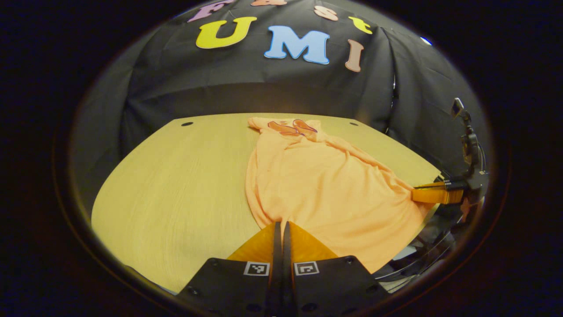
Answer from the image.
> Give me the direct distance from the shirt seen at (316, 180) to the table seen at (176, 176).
0.283m
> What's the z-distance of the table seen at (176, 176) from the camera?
0.232m
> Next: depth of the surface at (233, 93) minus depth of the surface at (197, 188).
0.423m
